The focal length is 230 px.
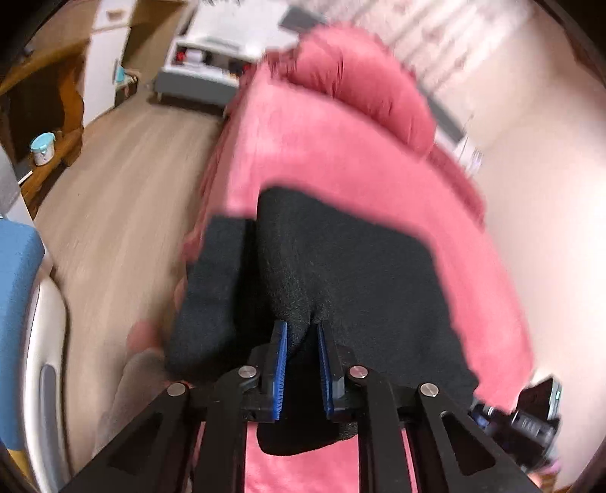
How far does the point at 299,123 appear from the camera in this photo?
1.528 ft

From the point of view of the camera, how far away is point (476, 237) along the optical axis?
0.841m

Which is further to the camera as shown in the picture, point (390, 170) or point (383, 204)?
point (390, 170)

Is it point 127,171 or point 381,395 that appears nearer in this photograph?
point 381,395

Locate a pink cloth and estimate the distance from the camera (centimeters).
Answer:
(322, 152), 43.2 centimeters

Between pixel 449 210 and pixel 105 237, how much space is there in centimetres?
123.8

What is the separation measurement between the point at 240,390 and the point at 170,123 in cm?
136.0

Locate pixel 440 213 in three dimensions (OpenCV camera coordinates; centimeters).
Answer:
(46.1, -15.9, 64.6)

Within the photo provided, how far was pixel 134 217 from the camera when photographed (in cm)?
64.1

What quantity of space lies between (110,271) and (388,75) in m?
1.243

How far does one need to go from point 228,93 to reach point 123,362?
4.435 feet

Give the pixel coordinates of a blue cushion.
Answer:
(17, 303)

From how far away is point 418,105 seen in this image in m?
0.796

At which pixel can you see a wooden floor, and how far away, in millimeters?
[125,190], 663 millimeters

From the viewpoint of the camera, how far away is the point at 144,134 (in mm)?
823

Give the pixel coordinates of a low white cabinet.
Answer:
[212, 57]

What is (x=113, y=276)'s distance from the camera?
52.5 cm

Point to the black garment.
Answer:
(322, 266)

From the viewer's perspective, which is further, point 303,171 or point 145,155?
point 145,155

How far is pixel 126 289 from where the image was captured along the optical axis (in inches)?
21.02

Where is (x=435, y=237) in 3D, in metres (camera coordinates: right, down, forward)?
(0.342, -0.062, 0.510)

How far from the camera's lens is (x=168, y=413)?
0.050 m
